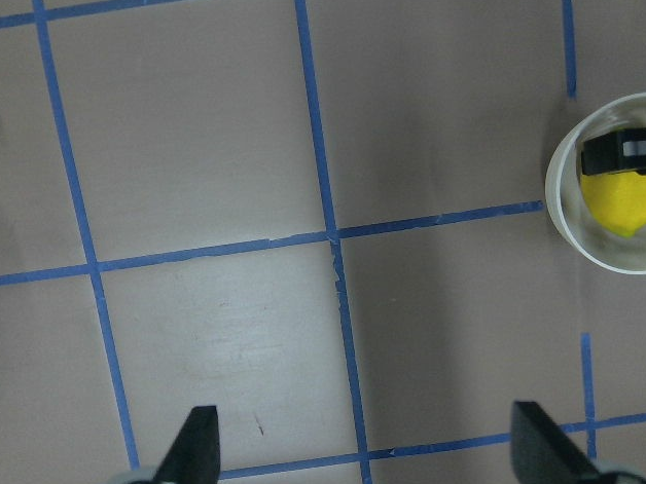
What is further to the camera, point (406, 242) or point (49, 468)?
point (49, 468)

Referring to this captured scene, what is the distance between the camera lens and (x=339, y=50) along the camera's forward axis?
1.457 feet

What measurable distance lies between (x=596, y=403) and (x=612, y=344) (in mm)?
65

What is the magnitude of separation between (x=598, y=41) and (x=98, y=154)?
1.586ft

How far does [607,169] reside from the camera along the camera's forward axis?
33.2 centimetres

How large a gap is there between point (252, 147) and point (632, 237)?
1.193 ft

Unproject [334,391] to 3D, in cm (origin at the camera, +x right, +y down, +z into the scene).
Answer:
(1.2, 15.5, 49.4)

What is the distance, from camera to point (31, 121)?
45.2cm

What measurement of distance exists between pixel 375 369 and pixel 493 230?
0.183 m

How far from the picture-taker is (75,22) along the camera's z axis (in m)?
0.439

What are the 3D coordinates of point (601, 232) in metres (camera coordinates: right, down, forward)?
(0.259, -0.009, 0.443)

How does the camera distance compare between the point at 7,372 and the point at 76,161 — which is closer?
the point at 76,161

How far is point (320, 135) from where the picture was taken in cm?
45.6

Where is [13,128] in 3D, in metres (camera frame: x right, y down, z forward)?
(-0.294, -0.108, 0.453)

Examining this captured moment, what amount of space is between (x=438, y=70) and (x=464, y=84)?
2.8cm

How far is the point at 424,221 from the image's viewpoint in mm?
467

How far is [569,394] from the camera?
495 millimetres

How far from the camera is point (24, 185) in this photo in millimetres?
462

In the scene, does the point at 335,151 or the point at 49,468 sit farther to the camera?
the point at 49,468

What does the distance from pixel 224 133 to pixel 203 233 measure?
0.328ft

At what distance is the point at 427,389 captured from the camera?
0.494 m
